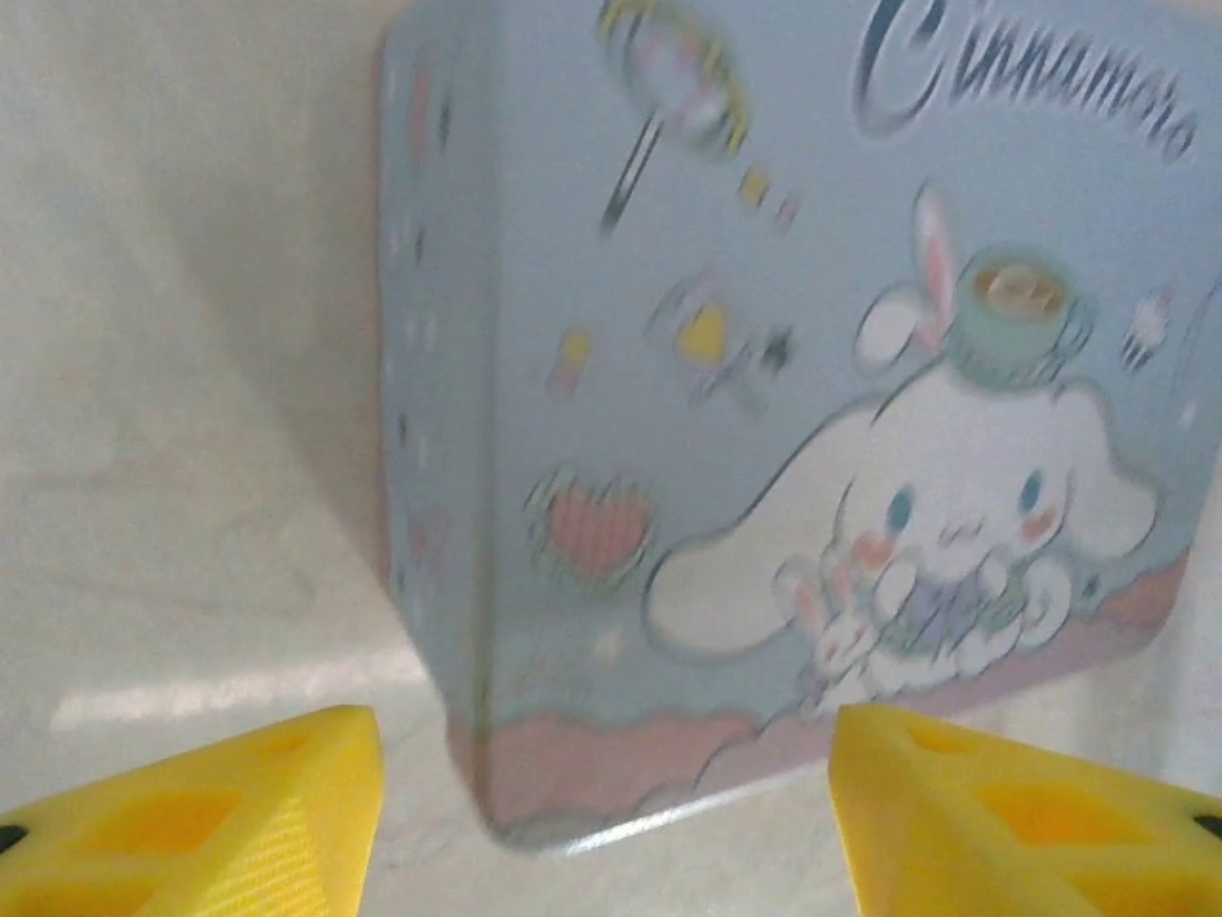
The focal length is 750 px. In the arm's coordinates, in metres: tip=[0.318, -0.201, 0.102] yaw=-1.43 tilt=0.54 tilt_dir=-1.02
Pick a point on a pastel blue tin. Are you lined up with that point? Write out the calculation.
Pastel blue tin: pixel (764, 383)
Where the gripper would land: (568, 704)
Gap right in the picture ≈ 0.029 m
Gap up in the picture ≈ 0.042 m
Picture right, in the arm's axes = (cos(yaw), sin(yaw)) = (cos(-1.43), sin(-1.43)) = (0.140, -0.990)
Picture up, in the arm's axes = (-sin(yaw), cos(yaw)) = (0.990, 0.140)
Move = gap right × picture right + gap up × picture up = 0.029 × (0.140, -0.990) + 0.042 × (0.990, 0.140) = (0.046, -0.023) m
New position = tip + move = (0.318, -0.201) + (0.046, -0.023) = (0.364, -0.224) m
Length of the move = √(0.046² + (-0.023)²) = 0.051 m
Lined up (within 0.02 m)? 0.051 ≥ 0.02, so no
